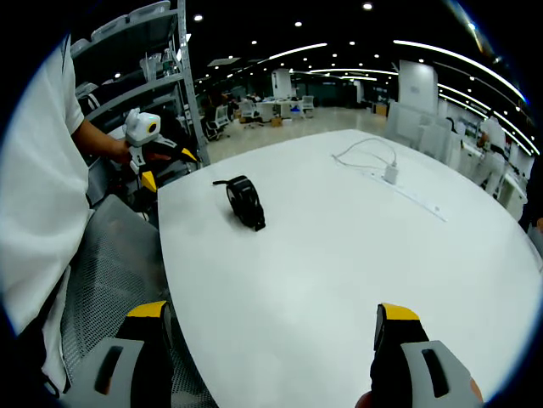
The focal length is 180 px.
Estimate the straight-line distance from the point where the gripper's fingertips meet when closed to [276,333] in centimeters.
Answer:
10.8

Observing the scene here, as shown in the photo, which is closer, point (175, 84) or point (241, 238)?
point (241, 238)

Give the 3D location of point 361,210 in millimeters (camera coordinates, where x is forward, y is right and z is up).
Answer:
(364, 194, 13)

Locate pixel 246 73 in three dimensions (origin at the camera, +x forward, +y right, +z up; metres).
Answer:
(4.158, -0.828, 4.331)

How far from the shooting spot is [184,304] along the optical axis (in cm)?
22.5

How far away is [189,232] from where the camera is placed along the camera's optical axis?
35.3 centimetres

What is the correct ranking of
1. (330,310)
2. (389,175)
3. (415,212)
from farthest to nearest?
(389,175)
(415,212)
(330,310)

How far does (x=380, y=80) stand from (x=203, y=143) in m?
5.827

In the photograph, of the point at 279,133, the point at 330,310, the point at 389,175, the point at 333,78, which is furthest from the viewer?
the point at 333,78

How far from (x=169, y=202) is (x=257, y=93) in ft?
18.304

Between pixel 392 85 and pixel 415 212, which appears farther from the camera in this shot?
pixel 392 85

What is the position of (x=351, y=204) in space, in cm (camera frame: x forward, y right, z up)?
(38.3, 17.7, 2.7)

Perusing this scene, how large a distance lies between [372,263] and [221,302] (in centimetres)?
24.5

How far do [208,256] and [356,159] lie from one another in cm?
58.1

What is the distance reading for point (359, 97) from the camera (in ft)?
14.589

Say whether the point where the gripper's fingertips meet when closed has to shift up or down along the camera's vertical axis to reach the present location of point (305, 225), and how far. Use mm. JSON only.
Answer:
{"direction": "up", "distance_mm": 44}

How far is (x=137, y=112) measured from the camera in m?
0.254

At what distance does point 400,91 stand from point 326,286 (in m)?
4.962

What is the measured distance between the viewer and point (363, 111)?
15.467 ft

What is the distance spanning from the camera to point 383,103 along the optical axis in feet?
12.780

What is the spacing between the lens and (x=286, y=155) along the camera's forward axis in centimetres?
63.9

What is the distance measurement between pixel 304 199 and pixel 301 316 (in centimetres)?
26.6

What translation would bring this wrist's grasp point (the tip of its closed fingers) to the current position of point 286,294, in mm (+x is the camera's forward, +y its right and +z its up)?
(110, 14, -48)

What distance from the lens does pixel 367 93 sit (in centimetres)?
417.1

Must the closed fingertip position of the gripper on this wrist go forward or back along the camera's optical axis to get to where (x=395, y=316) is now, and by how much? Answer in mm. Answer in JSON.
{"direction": "back", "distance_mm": 47}

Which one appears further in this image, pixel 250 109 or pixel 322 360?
pixel 250 109

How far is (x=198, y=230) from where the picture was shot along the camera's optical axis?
354 millimetres
